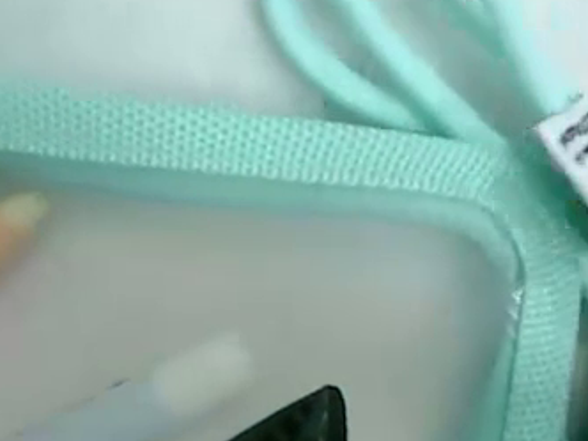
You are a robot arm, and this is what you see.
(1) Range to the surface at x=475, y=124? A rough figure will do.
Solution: 13 centimeters
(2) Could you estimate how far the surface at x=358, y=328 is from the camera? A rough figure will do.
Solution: 14 centimeters
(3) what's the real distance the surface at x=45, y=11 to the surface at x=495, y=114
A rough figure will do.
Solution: 8 centimeters
